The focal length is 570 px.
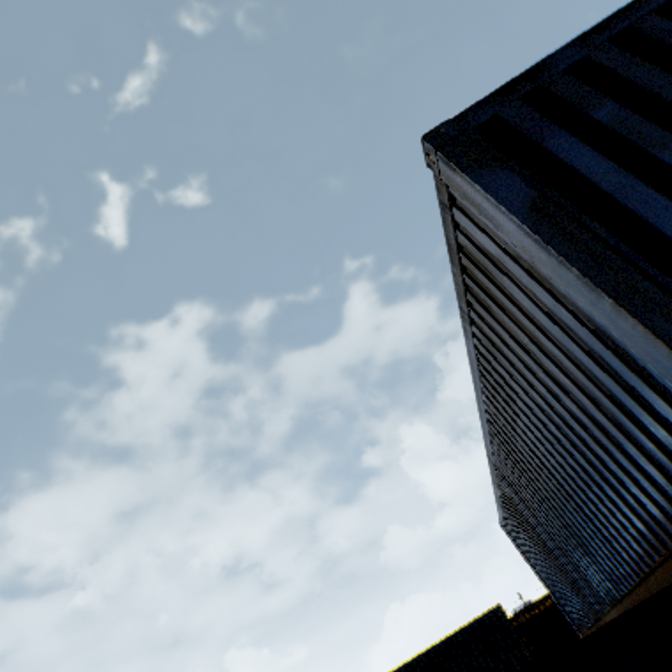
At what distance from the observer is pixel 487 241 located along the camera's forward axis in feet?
14.1

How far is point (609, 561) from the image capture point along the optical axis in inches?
263

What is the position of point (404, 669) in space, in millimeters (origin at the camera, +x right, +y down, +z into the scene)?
(2984, 15004, 25495)

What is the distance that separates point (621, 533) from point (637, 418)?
91.5 inches

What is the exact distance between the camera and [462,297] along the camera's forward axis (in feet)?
18.7

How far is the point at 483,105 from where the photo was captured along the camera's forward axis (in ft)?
13.5

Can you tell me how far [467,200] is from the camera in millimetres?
4036

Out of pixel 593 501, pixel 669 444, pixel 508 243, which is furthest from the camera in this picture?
pixel 593 501

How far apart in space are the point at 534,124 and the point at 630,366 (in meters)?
1.69

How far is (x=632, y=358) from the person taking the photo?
11.3ft

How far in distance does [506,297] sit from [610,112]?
1.48 m

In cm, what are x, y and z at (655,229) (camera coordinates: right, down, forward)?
(174, -59, 326)

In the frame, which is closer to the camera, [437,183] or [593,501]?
[437,183]

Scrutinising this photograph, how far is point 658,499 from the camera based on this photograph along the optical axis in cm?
428

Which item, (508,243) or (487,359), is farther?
(487,359)

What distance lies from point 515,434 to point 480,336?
1784 millimetres

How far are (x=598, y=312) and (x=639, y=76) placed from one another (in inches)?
67.0

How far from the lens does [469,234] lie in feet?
15.1

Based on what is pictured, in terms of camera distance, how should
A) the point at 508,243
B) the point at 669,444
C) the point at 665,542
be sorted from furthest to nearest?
1. the point at 665,542
2. the point at 508,243
3. the point at 669,444

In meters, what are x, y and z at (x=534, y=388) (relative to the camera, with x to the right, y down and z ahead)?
(1.84, 0.49, 5.43)

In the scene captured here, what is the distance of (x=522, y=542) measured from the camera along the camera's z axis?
1252 centimetres

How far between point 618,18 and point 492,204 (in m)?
1.76

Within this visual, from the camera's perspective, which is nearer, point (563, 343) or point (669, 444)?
point (669, 444)
